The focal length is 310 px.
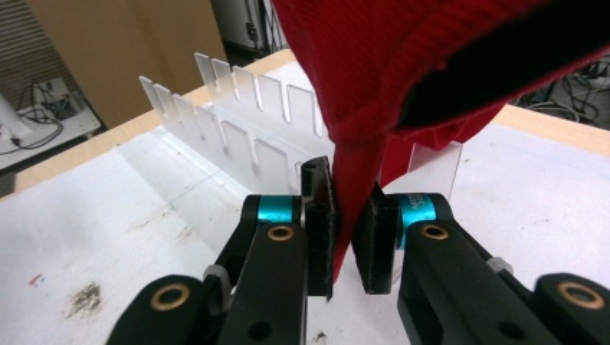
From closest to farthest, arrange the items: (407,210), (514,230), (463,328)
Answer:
(463,328) < (407,210) < (514,230)

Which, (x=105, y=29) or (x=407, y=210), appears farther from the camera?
(x=105, y=29)

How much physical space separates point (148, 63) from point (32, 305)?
1543mm

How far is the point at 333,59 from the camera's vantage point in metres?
0.072

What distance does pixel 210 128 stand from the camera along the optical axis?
0.248 m

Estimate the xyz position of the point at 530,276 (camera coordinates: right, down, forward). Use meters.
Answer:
(0.128, 0.059, 0.175)

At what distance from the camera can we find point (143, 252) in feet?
0.746

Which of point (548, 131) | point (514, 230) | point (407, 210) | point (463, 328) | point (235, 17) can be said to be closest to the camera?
point (463, 328)

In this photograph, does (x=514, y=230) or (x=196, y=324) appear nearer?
(x=196, y=324)

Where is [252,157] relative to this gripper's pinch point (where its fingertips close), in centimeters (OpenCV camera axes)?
(-4.5, -1.9, 10.6)

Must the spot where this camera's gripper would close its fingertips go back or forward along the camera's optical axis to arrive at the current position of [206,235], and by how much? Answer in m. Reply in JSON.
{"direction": "forward", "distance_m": 0.119}

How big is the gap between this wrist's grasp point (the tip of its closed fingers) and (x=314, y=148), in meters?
0.177

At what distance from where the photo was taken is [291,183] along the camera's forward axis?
0.198m

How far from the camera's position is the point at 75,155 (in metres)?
0.373

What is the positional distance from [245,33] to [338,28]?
213.5 cm

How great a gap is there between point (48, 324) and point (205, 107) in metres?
0.262

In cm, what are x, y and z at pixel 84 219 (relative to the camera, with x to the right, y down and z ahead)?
(-18.6, 3.9, 26.3)

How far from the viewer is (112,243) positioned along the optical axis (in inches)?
9.37

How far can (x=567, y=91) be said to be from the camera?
1410 mm

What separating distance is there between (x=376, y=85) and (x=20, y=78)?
2342 millimetres

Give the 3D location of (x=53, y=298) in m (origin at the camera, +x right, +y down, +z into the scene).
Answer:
(-0.168, 0.084, 0.208)

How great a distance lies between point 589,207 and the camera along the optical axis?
0.671 feet

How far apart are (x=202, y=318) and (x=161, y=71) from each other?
1.737m

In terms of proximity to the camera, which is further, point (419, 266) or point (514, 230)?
point (514, 230)

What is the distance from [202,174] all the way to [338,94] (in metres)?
0.232

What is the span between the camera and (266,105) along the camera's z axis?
1.000 feet

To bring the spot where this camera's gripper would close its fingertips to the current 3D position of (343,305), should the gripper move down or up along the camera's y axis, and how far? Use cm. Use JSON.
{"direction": "down", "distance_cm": 6.7}
